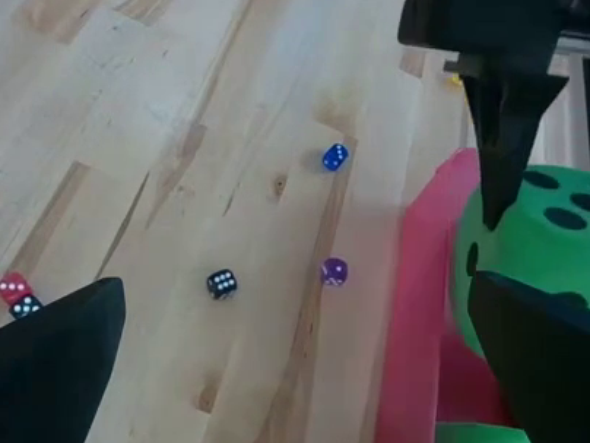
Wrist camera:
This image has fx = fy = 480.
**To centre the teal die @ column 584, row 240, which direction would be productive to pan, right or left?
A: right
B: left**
A

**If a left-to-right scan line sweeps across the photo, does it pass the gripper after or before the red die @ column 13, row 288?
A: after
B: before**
A

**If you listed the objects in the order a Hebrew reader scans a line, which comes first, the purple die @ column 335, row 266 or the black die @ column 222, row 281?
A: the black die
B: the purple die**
B

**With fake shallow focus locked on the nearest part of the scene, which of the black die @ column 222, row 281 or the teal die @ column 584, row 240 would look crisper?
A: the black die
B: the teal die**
B

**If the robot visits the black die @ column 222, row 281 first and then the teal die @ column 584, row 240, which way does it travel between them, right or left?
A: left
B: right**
B

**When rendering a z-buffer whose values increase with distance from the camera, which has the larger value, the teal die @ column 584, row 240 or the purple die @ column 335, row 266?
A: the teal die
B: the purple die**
B

